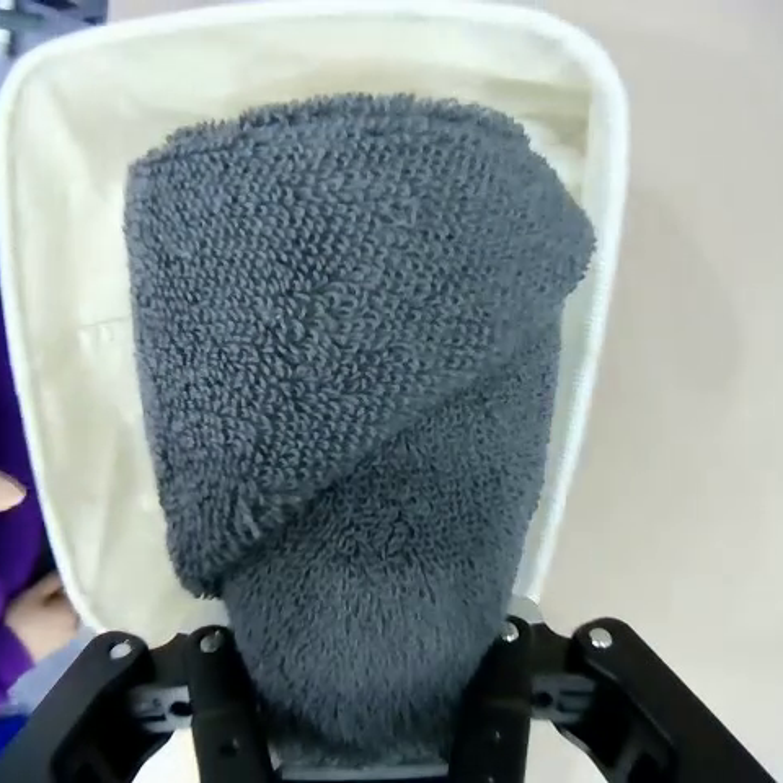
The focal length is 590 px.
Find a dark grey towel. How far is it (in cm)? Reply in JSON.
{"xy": [354, 265], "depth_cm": 8.1}
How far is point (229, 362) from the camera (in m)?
0.09
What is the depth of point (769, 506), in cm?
25.6
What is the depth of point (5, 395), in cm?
42.5
